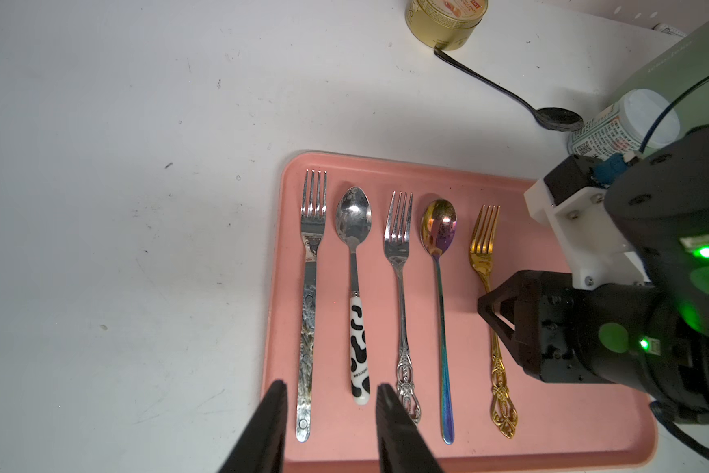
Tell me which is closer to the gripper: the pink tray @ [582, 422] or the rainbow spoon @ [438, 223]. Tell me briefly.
The answer is the rainbow spoon.
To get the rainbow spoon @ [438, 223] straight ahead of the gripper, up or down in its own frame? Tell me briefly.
Move the gripper down.
